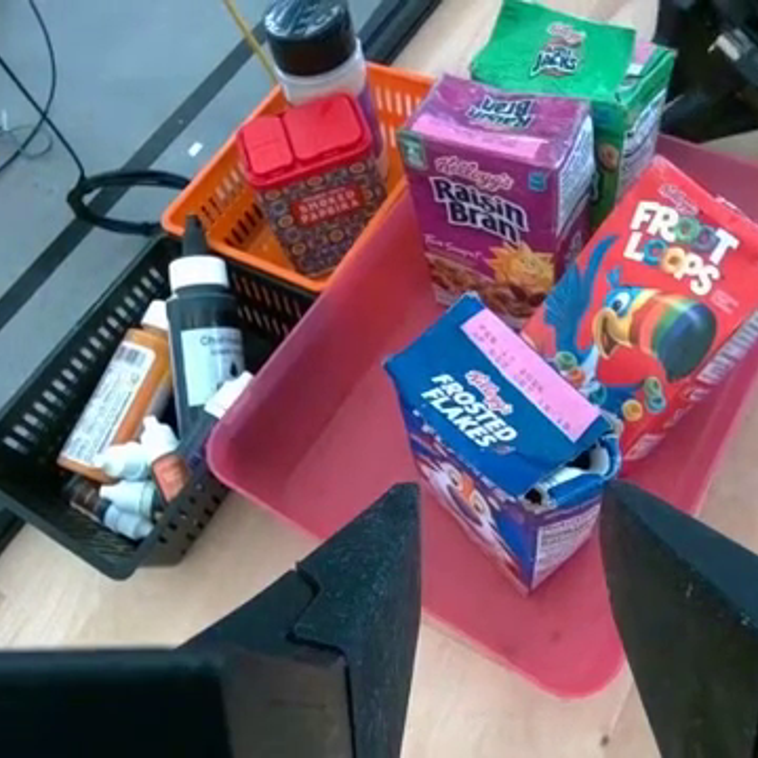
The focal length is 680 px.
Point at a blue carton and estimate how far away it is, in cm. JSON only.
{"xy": [514, 445], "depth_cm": 21.2}
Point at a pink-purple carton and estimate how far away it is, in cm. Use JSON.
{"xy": [495, 146], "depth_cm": 26.7}
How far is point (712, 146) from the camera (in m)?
0.415
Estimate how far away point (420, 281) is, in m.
0.373
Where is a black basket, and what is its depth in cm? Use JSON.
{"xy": [9, 466], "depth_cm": 32.4}
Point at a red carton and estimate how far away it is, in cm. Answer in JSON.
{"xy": [683, 281], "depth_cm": 27.2}
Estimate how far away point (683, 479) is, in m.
0.310
